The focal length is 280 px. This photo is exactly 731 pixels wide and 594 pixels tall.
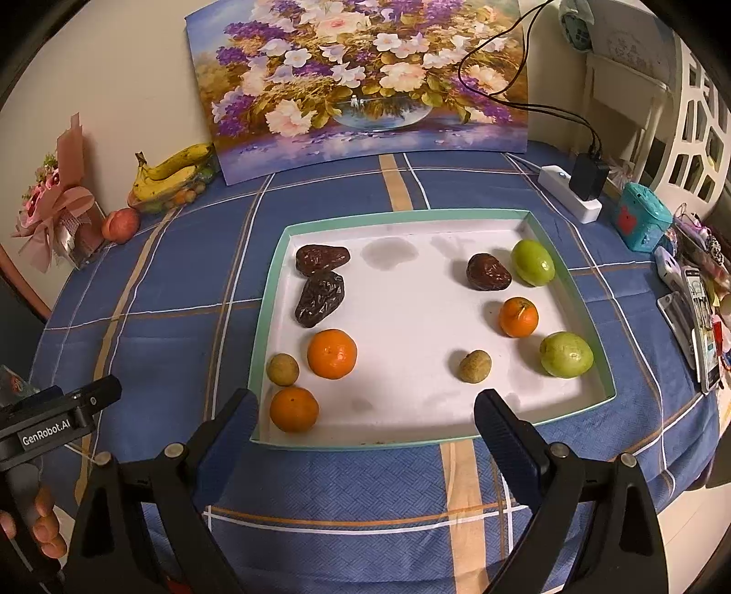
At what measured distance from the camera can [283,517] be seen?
0.16 metres

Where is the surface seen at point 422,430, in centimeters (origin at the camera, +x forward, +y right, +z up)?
(19.4, 4.4, -8.7)

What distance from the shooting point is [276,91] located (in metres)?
0.34

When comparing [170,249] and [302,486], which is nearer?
[302,486]

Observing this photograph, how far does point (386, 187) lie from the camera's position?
36.3 centimetres

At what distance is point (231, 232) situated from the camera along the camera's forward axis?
358 mm

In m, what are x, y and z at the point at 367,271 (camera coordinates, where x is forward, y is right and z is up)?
(0.285, 0.004, 0.043)

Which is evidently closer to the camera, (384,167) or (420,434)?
(420,434)

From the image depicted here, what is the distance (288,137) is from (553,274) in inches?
17.80

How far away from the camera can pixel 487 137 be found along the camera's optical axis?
406mm

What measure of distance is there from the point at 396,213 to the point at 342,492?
27.2cm

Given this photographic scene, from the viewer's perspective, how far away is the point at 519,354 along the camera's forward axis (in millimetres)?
215

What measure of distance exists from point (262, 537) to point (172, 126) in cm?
70.0

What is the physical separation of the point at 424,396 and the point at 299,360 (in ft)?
0.36

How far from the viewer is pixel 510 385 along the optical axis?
0.20 metres

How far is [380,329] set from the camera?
0.25m

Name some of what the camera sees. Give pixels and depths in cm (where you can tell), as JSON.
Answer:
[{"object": "teal box", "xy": [642, 222]}, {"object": "flower painting", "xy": [366, 78], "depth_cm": 33.9}, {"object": "brown date", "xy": [488, 272], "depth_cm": 23.5}, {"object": "white power strip", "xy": [569, 194], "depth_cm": 30.9}, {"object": "small tan fruit", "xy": [282, 369], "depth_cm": 21.2}, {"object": "green fruit", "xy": [532, 263], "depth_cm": 23.2}]

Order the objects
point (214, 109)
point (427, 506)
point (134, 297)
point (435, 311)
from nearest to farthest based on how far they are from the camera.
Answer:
point (427, 506), point (435, 311), point (134, 297), point (214, 109)
